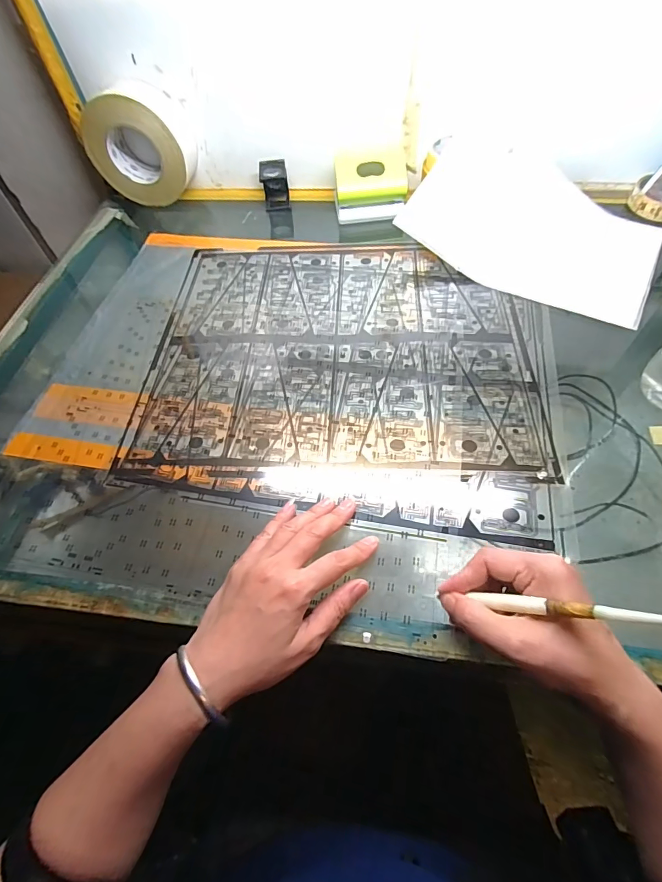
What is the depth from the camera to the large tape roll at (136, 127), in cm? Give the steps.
Edges: (140, 81), (140, 205)
True span across the view ~ 18.2 cm
Span in pixels = 205 - 81 = 124 px
Focal length ~ 410 px
Depth = focal length * true span / span in pixels = 410 * 18.2 / 124 = 60.2 cm
